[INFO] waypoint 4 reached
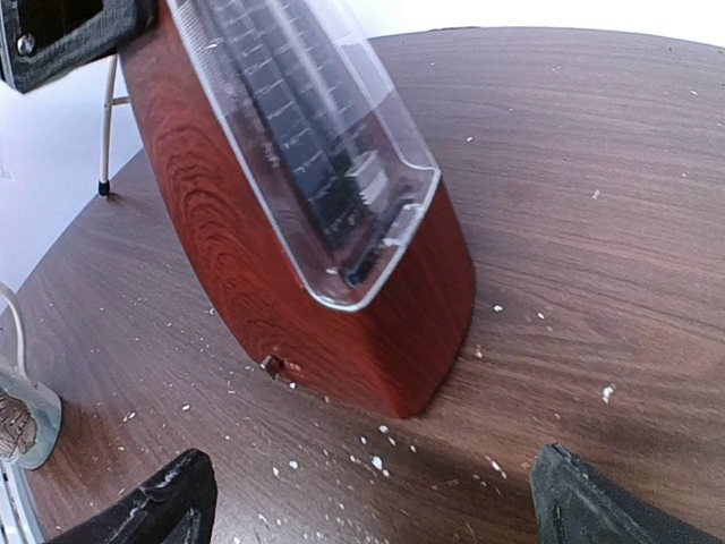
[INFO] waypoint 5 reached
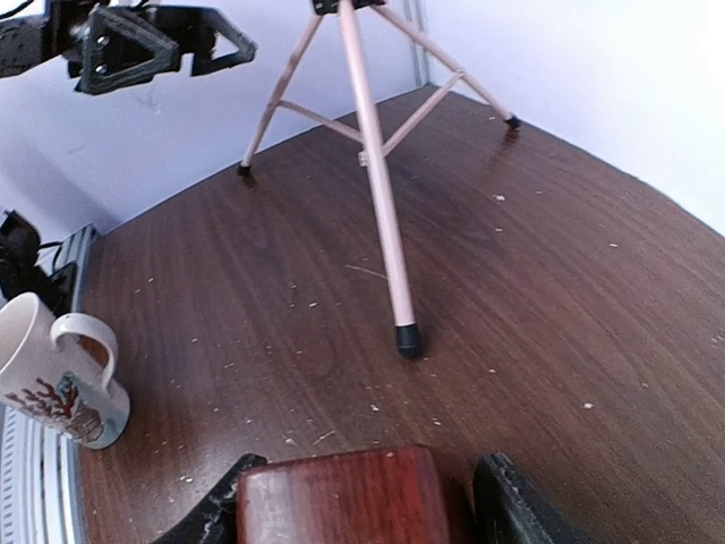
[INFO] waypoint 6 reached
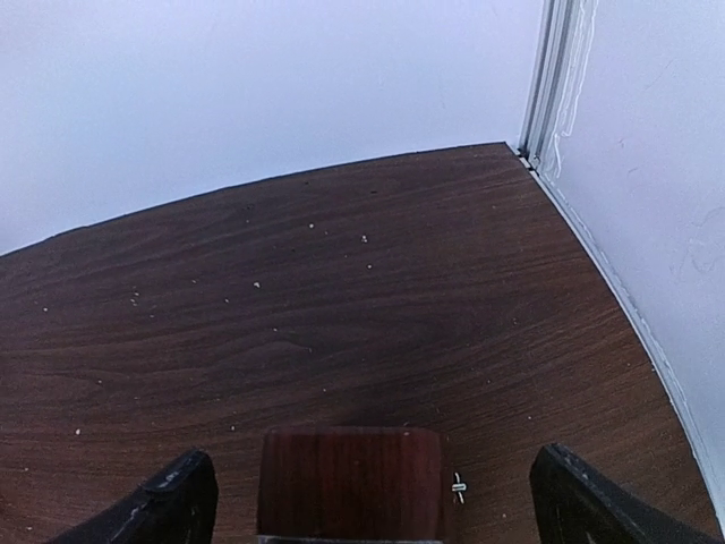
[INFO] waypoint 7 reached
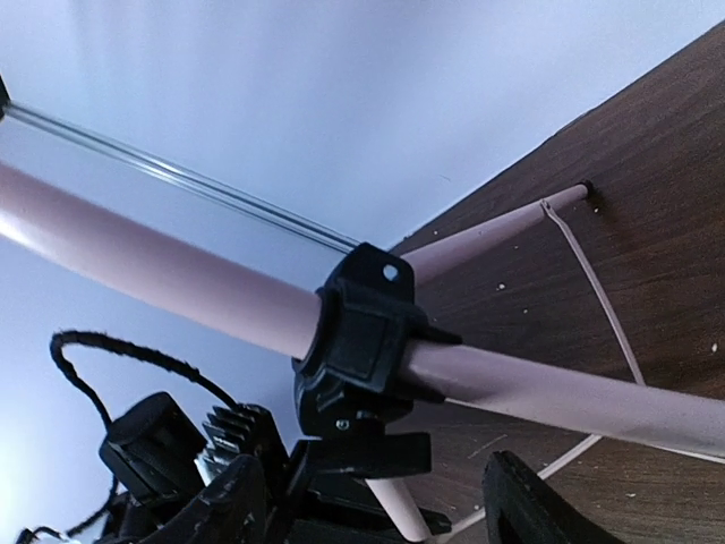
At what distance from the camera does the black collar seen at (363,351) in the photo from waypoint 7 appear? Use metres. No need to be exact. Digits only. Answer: 0.09
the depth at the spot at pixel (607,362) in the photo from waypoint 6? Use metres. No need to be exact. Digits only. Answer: 0.28
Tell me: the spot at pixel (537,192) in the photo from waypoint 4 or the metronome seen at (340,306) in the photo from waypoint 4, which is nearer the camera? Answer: metronome seen at (340,306) in the photo from waypoint 4
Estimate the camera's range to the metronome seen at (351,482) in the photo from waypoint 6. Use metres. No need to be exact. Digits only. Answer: 0.07
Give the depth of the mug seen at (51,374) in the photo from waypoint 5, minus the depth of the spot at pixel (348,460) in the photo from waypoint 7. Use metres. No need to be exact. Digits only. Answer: 0.10
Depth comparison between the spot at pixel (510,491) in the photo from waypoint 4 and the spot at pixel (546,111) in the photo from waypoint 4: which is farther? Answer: spot at pixel (546,111) in the photo from waypoint 4
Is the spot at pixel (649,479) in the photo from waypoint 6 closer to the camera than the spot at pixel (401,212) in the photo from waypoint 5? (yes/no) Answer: yes
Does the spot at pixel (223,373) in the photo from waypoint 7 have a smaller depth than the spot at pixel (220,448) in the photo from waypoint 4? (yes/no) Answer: no
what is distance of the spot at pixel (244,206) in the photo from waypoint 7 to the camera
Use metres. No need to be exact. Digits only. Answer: 0.75
